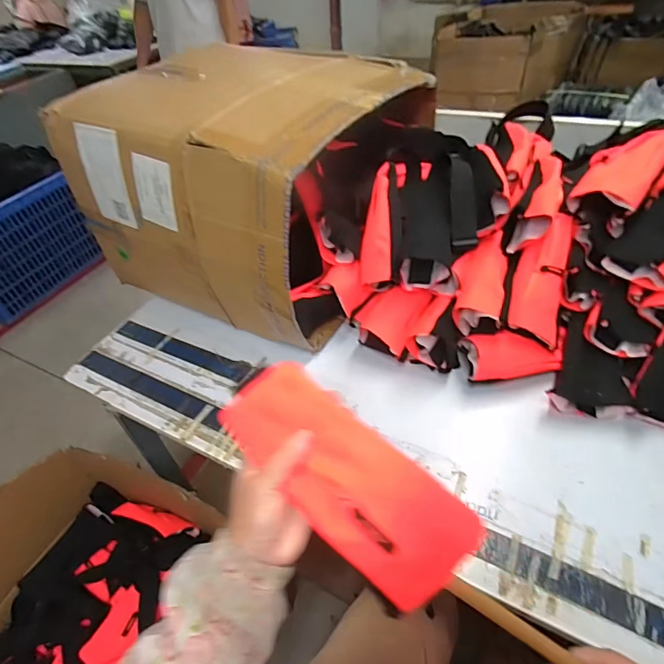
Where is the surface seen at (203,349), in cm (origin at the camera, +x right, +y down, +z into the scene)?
(-23.9, 3.4, 76.1)

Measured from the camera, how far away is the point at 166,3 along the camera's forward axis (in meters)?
1.806

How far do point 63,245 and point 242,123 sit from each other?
1991mm

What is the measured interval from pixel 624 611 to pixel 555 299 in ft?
1.323

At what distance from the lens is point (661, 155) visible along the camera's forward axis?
0.661 m

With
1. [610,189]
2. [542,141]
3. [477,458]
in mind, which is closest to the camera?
[477,458]

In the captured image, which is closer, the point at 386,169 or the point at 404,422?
the point at 404,422

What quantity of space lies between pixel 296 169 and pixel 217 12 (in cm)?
178.8

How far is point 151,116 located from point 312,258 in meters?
0.347

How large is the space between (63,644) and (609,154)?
1.376 m

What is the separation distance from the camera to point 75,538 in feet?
3.144

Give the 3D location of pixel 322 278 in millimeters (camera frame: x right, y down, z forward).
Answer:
(-19, -90, 734)

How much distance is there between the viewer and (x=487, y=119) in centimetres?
88.4

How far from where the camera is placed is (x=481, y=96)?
2379 mm

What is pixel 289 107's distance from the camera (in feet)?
2.015

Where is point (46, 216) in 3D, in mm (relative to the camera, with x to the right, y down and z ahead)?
(-1389, -556, 1994)

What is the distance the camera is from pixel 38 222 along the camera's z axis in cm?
197.1

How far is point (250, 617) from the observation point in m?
0.311

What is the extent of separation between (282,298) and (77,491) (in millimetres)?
785

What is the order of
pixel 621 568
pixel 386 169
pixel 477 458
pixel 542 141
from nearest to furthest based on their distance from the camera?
pixel 621 568, pixel 477 458, pixel 386 169, pixel 542 141

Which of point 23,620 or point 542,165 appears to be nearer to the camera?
point 542,165

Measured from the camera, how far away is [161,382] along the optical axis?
72.1cm

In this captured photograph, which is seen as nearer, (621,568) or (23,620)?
(621,568)
